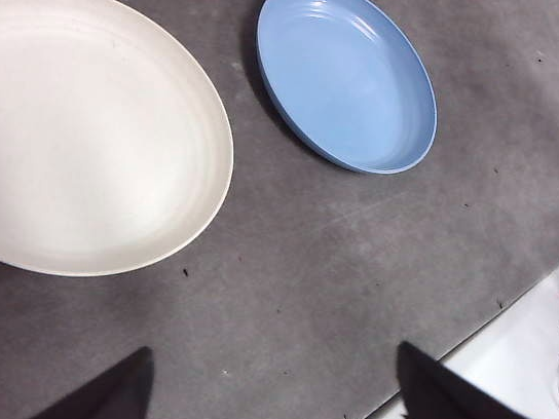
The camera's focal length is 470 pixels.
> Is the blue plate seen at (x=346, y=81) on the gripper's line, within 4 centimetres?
No.
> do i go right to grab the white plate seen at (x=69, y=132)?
No.
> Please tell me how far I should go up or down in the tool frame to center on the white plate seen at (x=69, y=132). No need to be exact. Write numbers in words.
Three centimetres up.
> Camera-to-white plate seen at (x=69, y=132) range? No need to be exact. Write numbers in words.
Thirty-one centimetres.
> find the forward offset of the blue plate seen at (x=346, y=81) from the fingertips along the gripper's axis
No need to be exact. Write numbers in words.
Thirty-eight centimetres.
